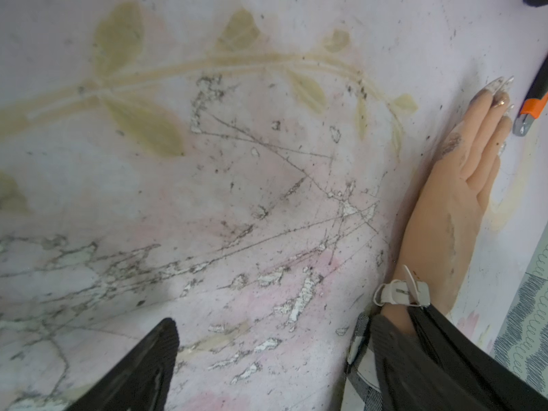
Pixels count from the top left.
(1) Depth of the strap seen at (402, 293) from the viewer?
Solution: From where the picture was taken, the strap seen at (402, 293) is about 16.9cm away.
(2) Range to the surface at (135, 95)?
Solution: Relative to the camera, the surface at (135, 95) sits at a depth of 8.3cm.
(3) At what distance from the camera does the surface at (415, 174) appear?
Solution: The camera sees the surface at (415, 174) at a depth of 19.2cm.
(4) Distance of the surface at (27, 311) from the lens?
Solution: The z-distance from the camera to the surface at (27, 311) is 8.2cm.
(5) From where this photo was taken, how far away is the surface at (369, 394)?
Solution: The camera is separated from the surface at (369, 394) by 17.4cm.
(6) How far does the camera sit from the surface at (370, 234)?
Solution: The z-distance from the camera to the surface at (370, 234) is 17.8cm.
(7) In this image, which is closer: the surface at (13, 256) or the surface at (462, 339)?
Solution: In the depth comparison of the surface at (13, 256) and the surface at (462, 339), the closer one is the surface at (13, 256).
